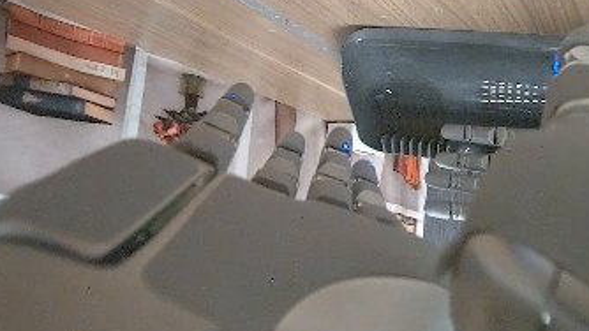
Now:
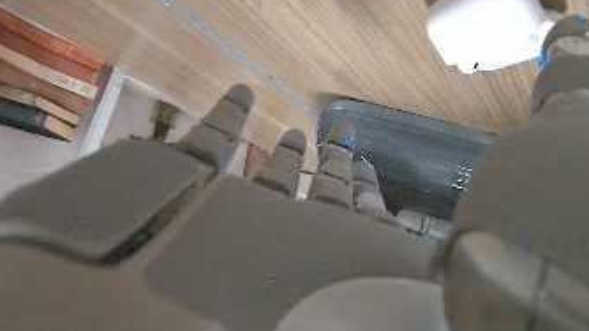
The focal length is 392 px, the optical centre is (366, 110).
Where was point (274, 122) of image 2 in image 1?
[297, 73]
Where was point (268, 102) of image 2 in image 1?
[289, 51]
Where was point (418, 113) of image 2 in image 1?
[437, 27]
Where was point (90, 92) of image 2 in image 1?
[119, 74]
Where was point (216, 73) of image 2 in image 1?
[234, 29]
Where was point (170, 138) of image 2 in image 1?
[199, 109]
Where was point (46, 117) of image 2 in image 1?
[85, 104]
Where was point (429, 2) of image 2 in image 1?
out of view
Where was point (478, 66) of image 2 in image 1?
out of view
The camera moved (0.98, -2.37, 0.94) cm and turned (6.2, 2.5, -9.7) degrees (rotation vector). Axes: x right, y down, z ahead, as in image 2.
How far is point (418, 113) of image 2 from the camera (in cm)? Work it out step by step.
In image 1: (437, 27)
Lens distortion: small, but non-square pixels can throw off triangulation
Depth ~ 36.7 cm
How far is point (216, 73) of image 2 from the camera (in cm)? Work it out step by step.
In image 1: (234, 29)
Lens distortion: small, but non-square pixels can throw off triangulation
Depth ~ 42.9 cm
